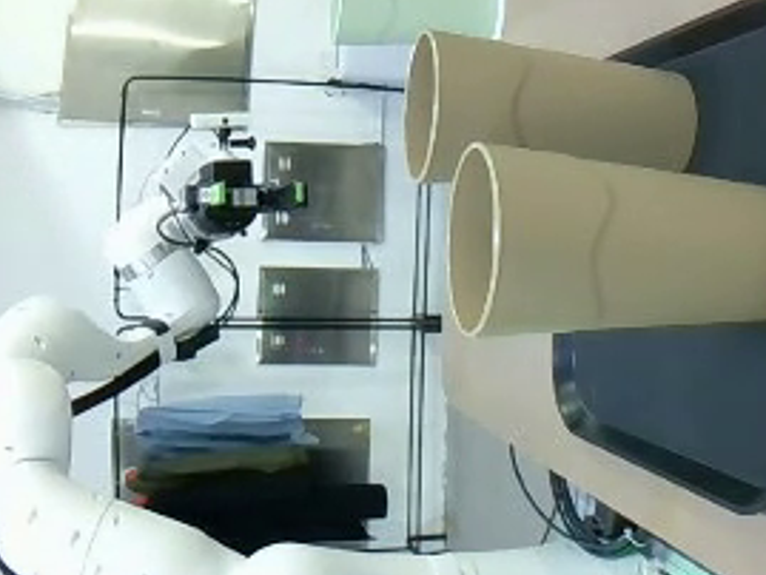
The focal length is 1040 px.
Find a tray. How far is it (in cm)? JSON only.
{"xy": [704, 405], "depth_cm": 57.8}
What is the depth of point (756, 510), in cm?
50.2
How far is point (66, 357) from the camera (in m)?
1.117
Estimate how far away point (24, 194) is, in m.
3.991
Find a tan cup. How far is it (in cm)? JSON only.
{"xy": [476, 89], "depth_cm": 55.3}
